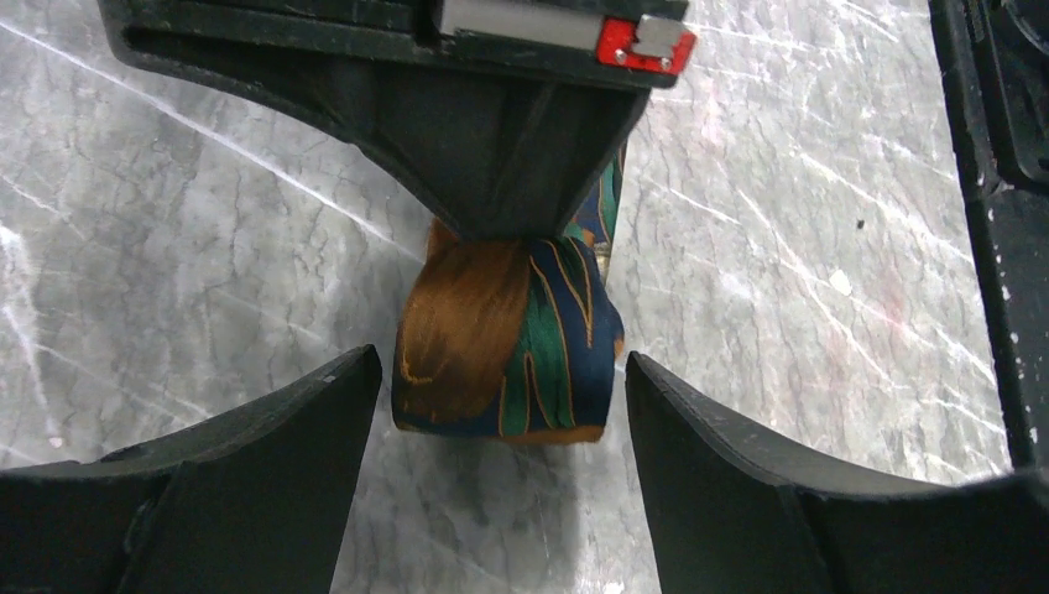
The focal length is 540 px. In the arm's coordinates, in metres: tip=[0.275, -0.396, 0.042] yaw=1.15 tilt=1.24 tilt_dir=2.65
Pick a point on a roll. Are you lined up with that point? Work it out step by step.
Roll: at (495, 347)
Going straight down, the gripper lands at: (501, 363)
Gap right in the image ≈ -0.005 m
Gap up in the image ≈ -0.002 m
Image right, in the arm's axes = (cos(yaw), sin(yaw)) = (cos(1.15), sin(1.15)) = (0.408, 0.913)
Image up, in the arm's axes = (-sin(yaw), cos(yaw)) = (-0.913, 0.408)
Move = gap right × image right + gap up × image up = -0.005 × (0.408, 0.913) + (-0.002) × (-0.913, 0.408) = (0.000, -0.005) m
Goal = tip + move = (0.275, -0.396) + (0.000, -0.005) = (0.275, -0.401) m
Length of the move = √(0.000² + (-0.005)²) = 0.005 m
Lined up (within 0.02 m)? 0.005 < 0.02, so yes
